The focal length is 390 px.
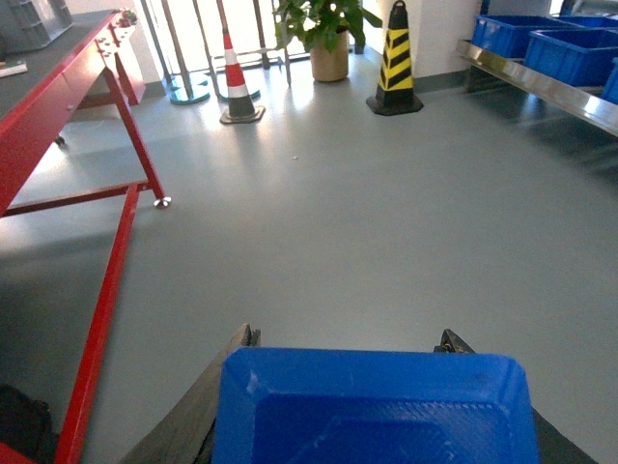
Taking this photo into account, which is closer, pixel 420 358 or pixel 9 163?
pixel 420 358

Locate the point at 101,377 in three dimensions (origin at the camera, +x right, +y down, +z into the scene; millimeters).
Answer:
(-700, 441, 1253)

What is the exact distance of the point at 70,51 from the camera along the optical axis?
1259mm

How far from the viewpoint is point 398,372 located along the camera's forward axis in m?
0.063

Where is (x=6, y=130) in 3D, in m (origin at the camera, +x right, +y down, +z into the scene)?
(-0.658, -0.236, 0.817)

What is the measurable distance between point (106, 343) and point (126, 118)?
94.4 centimetres

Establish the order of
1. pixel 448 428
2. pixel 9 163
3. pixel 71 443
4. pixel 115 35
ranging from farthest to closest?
pixel 115 35
pixel 71 443
pixel 9 163
pixel 448 428

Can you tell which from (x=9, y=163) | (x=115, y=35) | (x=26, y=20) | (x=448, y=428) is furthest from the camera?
(x=115, y=35)

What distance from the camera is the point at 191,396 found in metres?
0.072

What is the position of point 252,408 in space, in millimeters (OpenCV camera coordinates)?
(-10, 26, 60)

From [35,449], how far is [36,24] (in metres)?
1.299

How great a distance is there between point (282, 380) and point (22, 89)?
1.263m

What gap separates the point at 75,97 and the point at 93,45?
366 mm

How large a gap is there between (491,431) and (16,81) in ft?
4.492

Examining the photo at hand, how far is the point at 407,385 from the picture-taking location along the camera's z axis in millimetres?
61

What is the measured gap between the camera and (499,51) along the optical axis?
218.7cm

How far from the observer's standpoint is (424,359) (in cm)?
6.6

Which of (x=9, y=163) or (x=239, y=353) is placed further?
(x=9, y=163)

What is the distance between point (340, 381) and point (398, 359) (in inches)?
0.44

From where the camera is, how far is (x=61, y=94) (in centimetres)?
107.2

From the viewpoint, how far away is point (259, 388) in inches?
2.41

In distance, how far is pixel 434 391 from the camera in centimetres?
6.0

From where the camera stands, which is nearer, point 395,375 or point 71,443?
point 395,375
